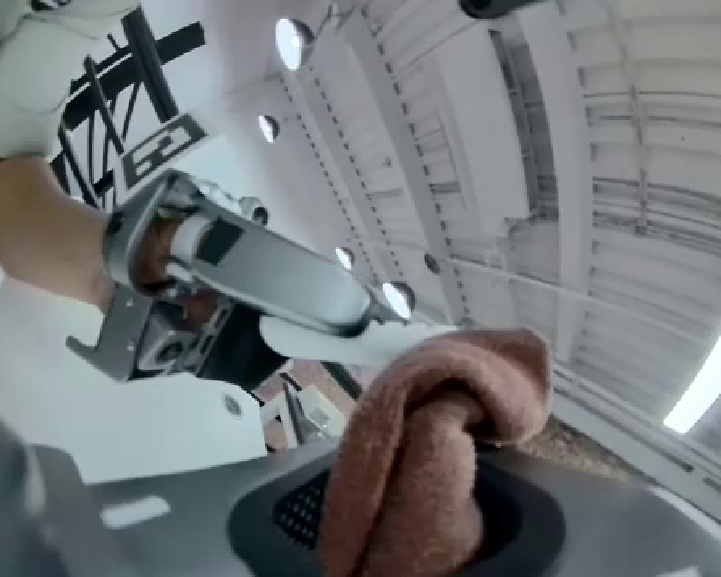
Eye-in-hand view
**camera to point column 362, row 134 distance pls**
~369 cm

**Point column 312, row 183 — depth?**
~612 cm

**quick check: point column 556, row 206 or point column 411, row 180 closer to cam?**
point column 556, row 206

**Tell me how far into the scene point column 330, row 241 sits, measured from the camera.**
~672 cm

